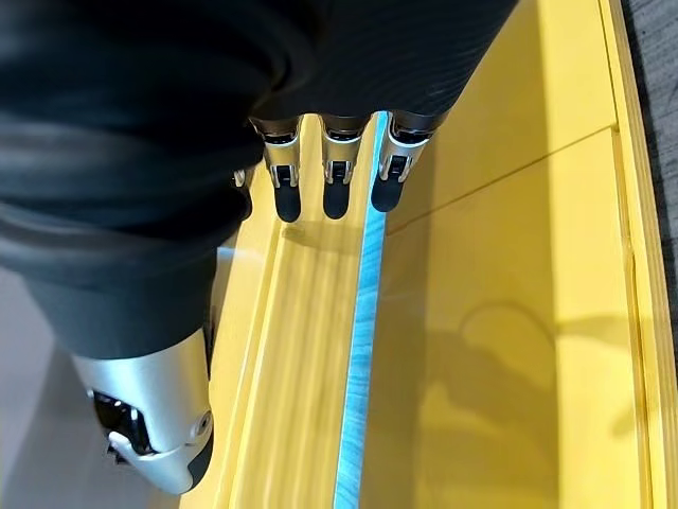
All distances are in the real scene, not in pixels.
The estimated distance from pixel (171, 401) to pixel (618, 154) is 35.8 cm.
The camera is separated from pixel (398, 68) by 6.8 cm.
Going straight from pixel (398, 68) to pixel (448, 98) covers 1.9 cm.
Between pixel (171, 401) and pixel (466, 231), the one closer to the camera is pixel (171, 401).
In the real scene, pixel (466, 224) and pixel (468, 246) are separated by 2.9 cm, point to point.
